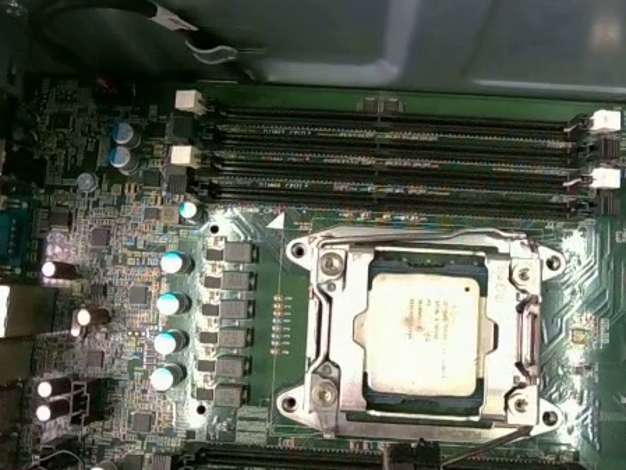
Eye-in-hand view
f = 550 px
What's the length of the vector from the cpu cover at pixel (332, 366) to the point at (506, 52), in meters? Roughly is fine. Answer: 0.12 m
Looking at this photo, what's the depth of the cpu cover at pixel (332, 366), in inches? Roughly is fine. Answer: 8 in
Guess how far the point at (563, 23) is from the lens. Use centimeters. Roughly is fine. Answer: 15 cm
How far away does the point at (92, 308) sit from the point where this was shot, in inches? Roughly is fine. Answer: 8 in
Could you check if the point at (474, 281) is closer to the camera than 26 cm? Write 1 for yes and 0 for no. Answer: 1
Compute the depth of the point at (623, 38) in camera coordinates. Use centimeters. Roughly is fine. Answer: 16 cm
